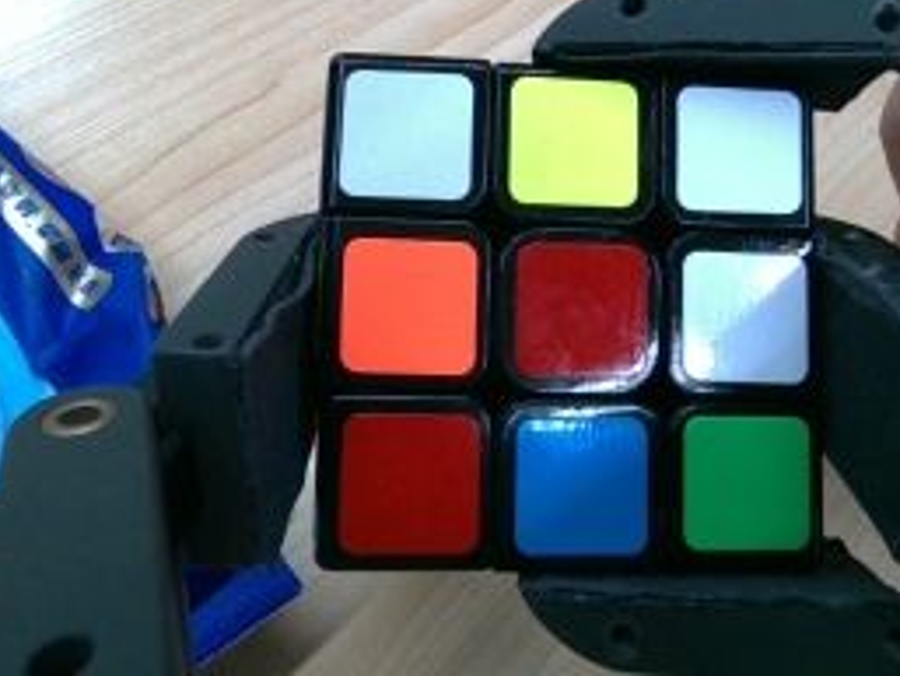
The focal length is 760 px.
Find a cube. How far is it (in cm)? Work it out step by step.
Position in the image: (572, 309)
Edges: (581, 243), (581, 380)
Size in the image = 380 - 243 = 137 px
Real size: about 1.6 cm
Distance = focal length * real size / size in the image = 760 * 1.6 / 137 = 8.9 cm
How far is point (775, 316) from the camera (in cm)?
8.7
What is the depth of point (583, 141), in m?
0.089
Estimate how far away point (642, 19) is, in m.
0.087
